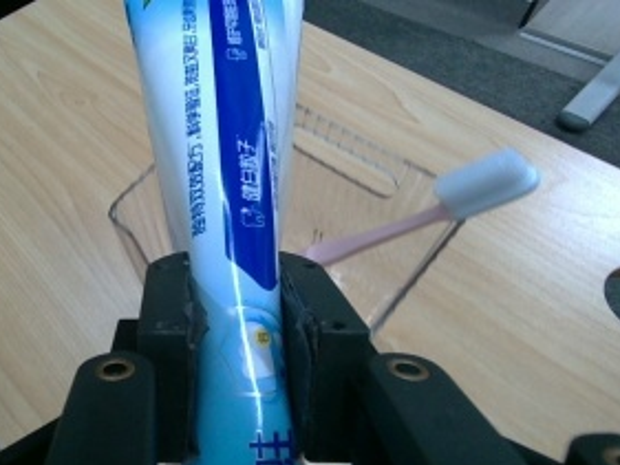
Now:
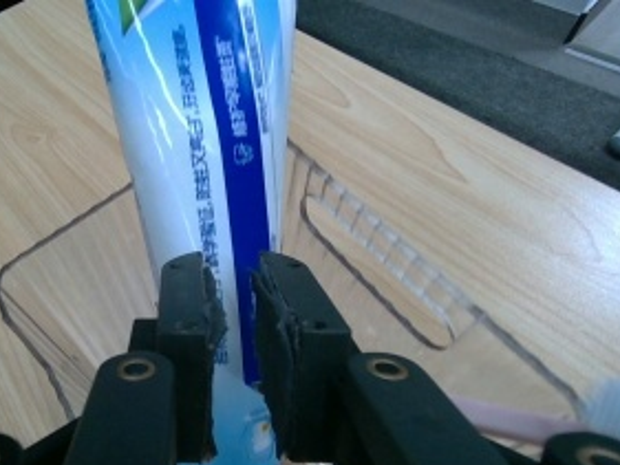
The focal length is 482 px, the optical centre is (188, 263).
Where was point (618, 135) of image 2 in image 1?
[566, 109]
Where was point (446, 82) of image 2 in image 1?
[414, 65]
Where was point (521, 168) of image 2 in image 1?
[459, 112]
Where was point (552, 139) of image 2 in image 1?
[509, 115]
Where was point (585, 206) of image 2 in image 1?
[503, 136]
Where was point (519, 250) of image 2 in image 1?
[456, 167]
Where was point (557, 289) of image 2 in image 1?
hidden
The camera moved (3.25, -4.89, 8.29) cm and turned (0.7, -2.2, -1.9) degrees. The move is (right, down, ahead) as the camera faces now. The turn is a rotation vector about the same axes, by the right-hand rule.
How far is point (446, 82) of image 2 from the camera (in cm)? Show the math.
In image 1: (414, 65)
Lens distortion: small
With the camera's turn undone = (414, 65) rotated by (-0.7, 2.2, 1.9) degrees = (442, 76)
Disparity in y = 76 - 82 = -6 px, too small to triangulate
Depth by eye: about 119.4 cm
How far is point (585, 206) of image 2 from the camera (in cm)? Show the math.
In image 1: (503, 136)
Lens distortion: small
With the camera's turn undone = (503, 136) rotated by (-0.7, 2.2, 1.9) degrees = (533, 150)
Disparity in y = 150 - 206 = -56 px
Pixels from centre = 150 - 263 = -113 px
Depth = (focal length * move down - pixels from centre * move ahead) / disparity = (482 * (-4.89) - (-113) * 8.29) / (-56) = (-2356.98 - (-936.77)) / (-56) = -1420.21 / (-56) = 25.4 cm
